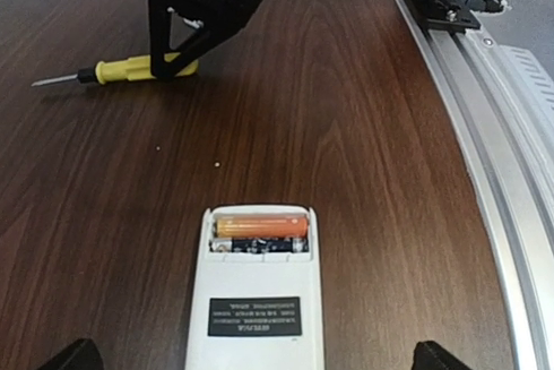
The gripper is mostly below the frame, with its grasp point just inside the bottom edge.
(1) Left or right of the claw is the metal rail at (525, 170)?
Solution: Right.
(2) How far away from the fingertips is the orange battery at (260, 225)? Use m.
Solution: 0.09 m.
(3) How far do the arm's fingertips sit from the white remote control at (253, 340)? Use m.
Solution: 0.05 m.
